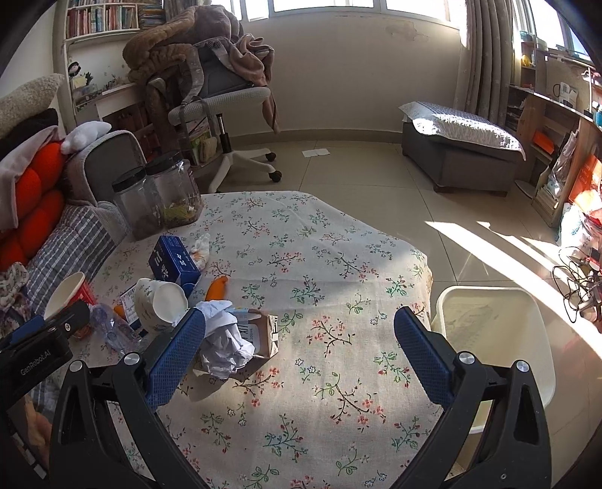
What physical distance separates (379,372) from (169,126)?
4.220 feet

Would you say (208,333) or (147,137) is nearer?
(208,333)

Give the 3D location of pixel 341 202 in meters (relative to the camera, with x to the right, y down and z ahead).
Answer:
(0.172, -0.189, 0.980)

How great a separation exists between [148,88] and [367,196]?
121.1 cm

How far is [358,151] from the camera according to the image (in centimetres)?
144.0

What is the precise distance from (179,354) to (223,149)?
4.194 feet

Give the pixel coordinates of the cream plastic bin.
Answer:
[500,300]

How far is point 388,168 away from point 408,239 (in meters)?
0.61

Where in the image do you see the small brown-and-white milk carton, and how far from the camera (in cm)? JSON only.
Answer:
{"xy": [259, 333], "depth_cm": 23.9}

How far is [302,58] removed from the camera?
4.161 ft

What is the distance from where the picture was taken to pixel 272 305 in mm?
311

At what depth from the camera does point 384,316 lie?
0.888 feet

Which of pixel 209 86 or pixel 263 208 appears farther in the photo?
pixel 209 86

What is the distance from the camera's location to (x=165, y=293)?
0.811 feet

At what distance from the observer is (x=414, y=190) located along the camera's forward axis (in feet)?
3.32

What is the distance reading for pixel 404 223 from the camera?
0.83 meters

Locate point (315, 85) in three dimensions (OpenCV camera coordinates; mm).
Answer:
(106, -1174, 1409)

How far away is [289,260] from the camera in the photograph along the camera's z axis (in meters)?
0.37

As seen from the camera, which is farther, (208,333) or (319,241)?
(319,241)
